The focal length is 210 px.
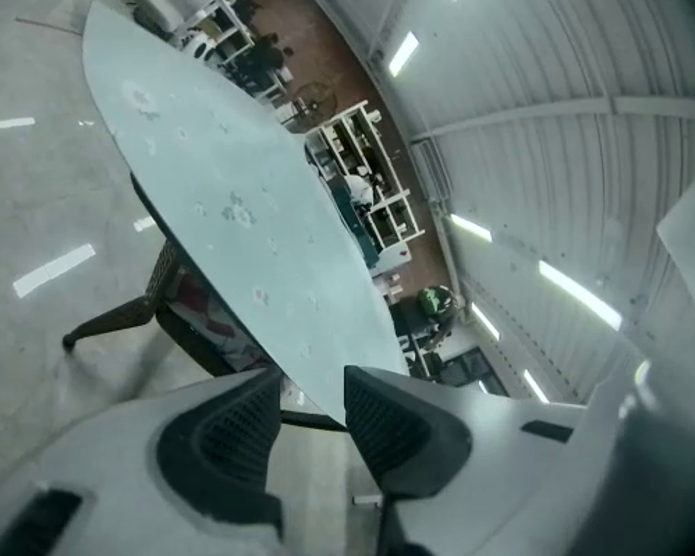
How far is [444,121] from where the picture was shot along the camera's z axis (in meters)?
2.956

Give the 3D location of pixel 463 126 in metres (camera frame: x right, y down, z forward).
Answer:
(1.688, -2.058, 2.405)

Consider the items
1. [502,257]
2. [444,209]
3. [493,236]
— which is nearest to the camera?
[493,236]

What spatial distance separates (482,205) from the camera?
3.397m

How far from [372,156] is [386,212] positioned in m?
1.239

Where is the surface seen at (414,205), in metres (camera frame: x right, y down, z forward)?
(1.644, -1.723, 4.899)

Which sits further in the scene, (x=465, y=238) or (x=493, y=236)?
(x=465, y=238)

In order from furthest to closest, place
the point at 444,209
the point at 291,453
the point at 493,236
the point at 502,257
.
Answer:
the point at 444,209 → the point at 502,257 → the point at 493,236 → the point at 291,453

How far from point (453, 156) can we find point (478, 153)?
77.5cm

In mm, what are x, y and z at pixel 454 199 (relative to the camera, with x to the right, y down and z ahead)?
(2396, -1670, 4315)

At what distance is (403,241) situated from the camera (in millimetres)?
4766

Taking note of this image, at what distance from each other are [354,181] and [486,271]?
385.3cm

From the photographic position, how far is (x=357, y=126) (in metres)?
3.812

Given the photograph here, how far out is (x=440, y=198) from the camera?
14.023 ft

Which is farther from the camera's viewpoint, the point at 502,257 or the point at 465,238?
the point at 465,238

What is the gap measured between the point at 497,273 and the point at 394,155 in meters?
3.253

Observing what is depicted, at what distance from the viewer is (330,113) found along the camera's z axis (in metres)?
3.672

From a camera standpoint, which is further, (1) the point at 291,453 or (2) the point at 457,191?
(2) the point at 457,191

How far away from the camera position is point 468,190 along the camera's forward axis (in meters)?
3.565

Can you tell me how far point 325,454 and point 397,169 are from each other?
16.684ft

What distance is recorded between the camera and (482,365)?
538.9cm

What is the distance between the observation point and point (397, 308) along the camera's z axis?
277.6 cm

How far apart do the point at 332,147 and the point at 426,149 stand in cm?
186.7
